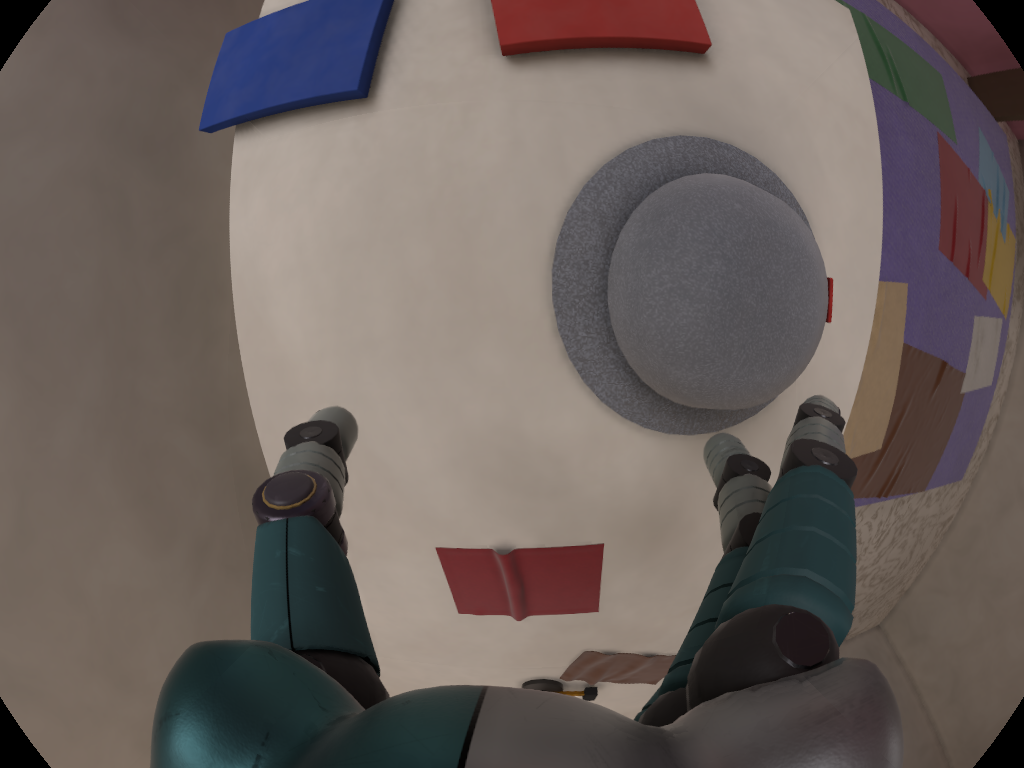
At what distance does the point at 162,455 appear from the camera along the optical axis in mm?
728

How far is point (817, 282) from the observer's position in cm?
21.9

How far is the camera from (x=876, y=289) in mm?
306

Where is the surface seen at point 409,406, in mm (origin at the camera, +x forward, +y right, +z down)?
(418, -122, 27)

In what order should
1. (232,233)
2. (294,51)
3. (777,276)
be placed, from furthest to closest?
(232,233) → (294,51) → (777,276)

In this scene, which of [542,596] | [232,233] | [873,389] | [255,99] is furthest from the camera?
[873,389]

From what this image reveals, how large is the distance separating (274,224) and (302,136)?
0.12 meters

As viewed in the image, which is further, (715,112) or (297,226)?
(297,226)

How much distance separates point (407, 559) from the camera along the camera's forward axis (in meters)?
0.52

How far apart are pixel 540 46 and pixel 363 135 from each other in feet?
0.70

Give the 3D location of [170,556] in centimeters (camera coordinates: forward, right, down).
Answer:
(69.3, -109.9, 55.5)

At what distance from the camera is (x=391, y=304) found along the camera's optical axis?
14.85 inches

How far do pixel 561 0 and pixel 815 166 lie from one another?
347mm

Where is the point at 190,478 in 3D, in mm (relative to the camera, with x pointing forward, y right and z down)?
(842, -1075, 316)

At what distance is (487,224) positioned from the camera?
341 millimetres

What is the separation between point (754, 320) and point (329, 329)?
43.8cm

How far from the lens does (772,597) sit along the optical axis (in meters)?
0.05

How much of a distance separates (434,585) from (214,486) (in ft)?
3.39

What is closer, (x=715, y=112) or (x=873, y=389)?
(x=715, y=112)

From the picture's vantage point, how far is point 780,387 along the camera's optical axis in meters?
0.27

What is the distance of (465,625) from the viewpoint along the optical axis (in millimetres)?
571

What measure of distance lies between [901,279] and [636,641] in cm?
134.7

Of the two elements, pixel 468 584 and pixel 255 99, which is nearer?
pixel 255 99
